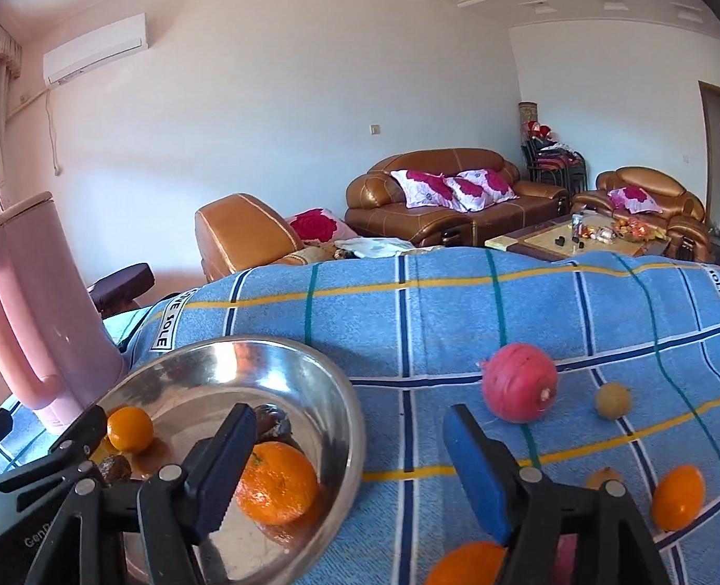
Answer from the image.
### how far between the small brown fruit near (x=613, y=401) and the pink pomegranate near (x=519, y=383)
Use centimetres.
8 centimetres

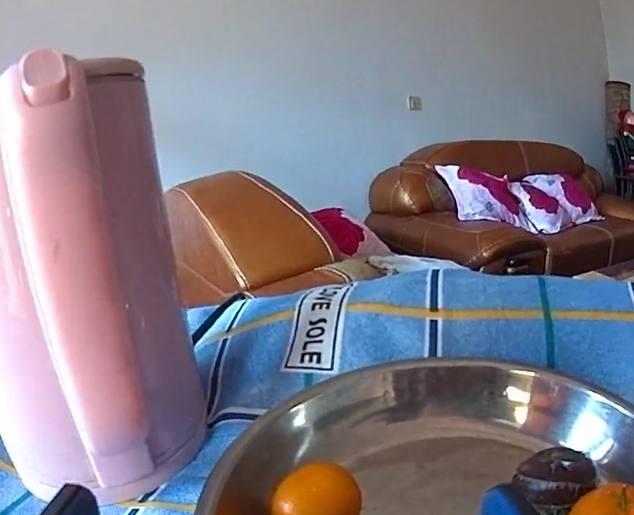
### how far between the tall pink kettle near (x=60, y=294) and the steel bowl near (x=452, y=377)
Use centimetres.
21 centimetres

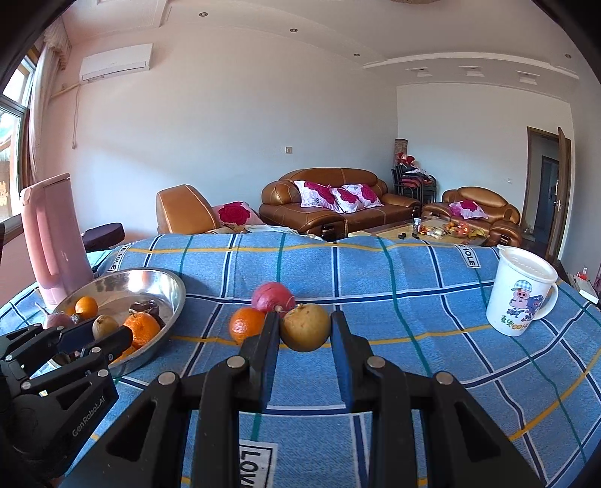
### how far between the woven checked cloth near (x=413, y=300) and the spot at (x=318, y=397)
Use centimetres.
19 centimetres

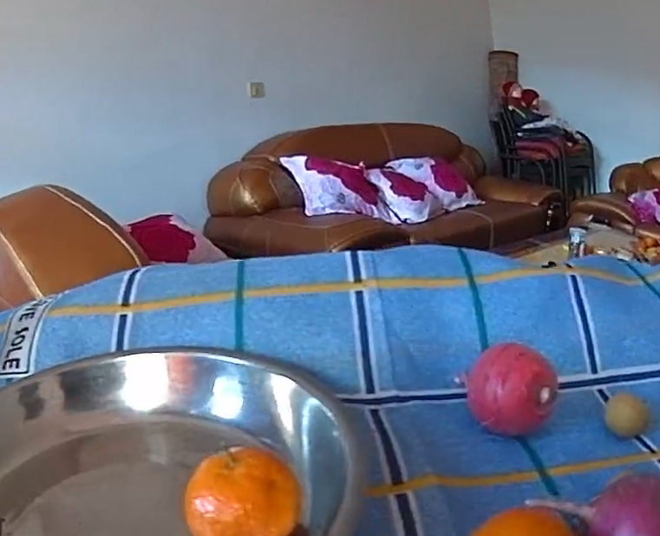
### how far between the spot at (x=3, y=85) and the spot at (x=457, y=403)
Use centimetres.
236 centimetres

